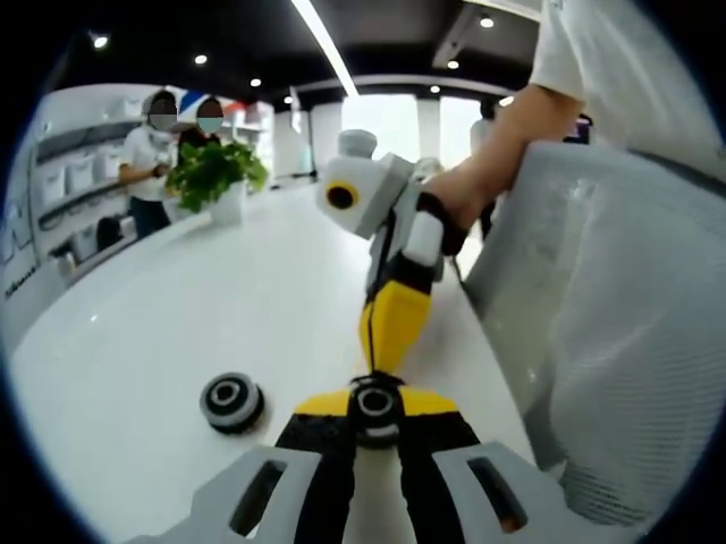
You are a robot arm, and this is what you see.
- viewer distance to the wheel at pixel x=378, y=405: 12 cm
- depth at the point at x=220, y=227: 65 cm
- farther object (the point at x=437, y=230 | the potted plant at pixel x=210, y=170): The potted plant at pixel x=210, y=170
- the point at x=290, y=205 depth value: 84 cm
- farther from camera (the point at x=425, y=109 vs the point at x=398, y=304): The point at x=425, y=109
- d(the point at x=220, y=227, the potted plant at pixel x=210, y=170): 19 cm
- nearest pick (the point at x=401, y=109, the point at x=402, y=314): The point at x=402, y=314
